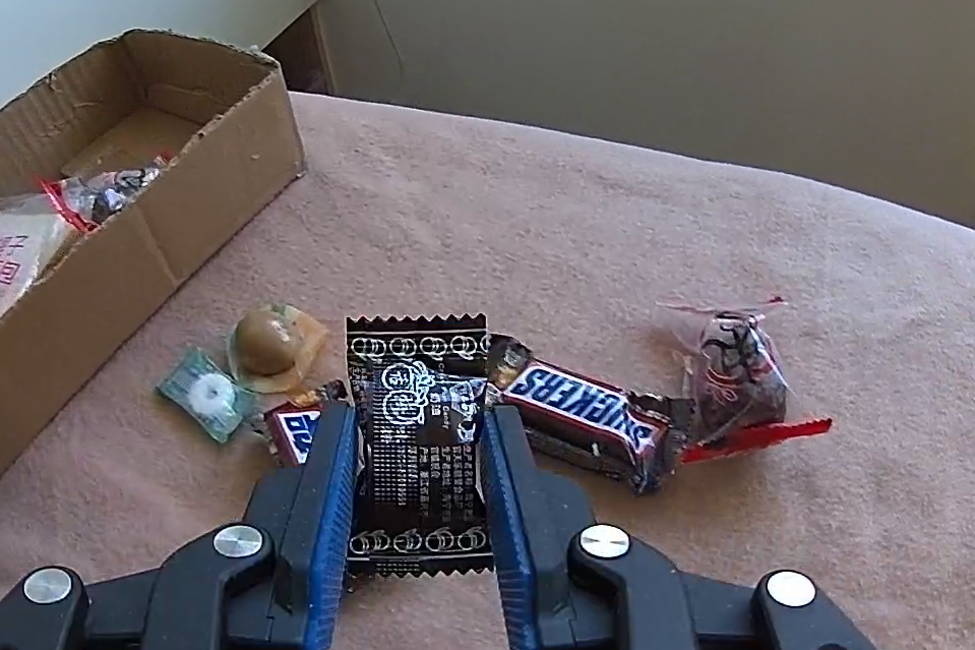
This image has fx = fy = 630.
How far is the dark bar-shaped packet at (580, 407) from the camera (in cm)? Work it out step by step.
True span ~ 2.9 cm
Endpoints: (561, 459), (591, 379)
Span in pixels = sqrt((591 - 561)**2 + (459 - 379)**2) = 85 px
Depth = focal length * true span / span in pixels = 630 * 2.9 / 85 = 21.5 cm
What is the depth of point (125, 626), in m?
0.062
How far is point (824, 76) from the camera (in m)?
0.576
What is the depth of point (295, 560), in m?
0.072
